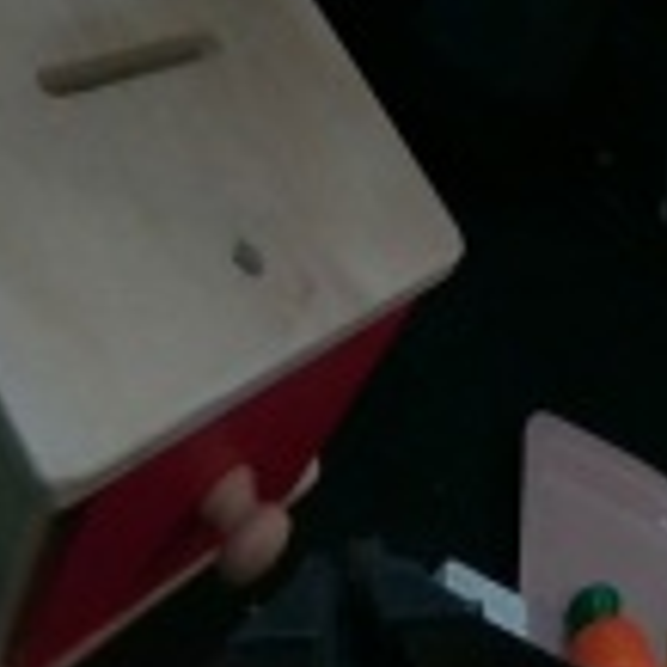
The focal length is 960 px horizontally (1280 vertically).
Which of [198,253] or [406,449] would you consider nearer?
[198,253]

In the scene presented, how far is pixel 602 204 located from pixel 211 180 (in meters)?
0.293

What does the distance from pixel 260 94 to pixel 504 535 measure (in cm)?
16.9

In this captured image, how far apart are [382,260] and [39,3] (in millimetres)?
91

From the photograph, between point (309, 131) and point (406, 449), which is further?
point (406, 449)

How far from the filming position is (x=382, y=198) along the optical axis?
0.816ft

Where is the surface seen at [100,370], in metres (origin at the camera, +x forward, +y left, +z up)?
(0.186, 0.045, -0.006)

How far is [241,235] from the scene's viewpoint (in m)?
0.220

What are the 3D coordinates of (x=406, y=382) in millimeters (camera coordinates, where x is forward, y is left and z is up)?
(364, -28, -14)

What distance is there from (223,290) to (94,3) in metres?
0.066

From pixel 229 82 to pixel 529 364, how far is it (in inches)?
7.97

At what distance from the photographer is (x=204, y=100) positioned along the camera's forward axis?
23.5 centimetres

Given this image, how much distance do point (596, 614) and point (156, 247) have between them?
190 millimetres

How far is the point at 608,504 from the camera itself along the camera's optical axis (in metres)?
0.382

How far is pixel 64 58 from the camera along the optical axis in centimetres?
22.0

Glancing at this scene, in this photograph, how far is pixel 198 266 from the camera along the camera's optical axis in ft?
0.689

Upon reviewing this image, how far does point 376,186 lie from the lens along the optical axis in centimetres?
25.0

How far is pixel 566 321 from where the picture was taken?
16.86 inches

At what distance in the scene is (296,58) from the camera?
259 millimetres

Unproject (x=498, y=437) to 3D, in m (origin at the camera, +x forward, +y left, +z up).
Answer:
(0.376, -0.065, -0.031)

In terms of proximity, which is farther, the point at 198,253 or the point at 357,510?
the point at 357,510
